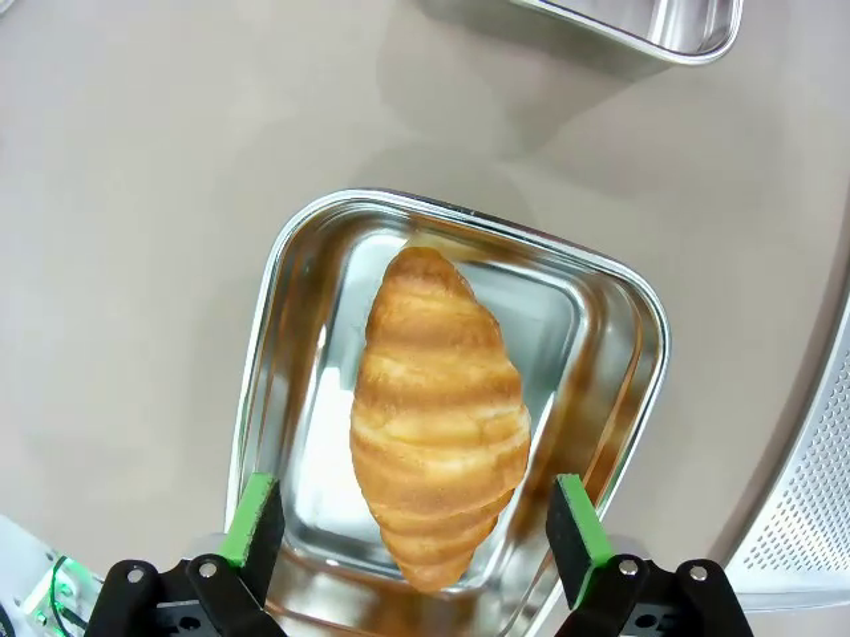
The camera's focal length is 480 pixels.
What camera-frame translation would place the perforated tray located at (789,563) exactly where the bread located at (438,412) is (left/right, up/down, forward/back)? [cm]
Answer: Left: 23.7 cm, up: 12.8 cm, back: 6.6 cm
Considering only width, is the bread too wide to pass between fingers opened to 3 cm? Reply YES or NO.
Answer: YES
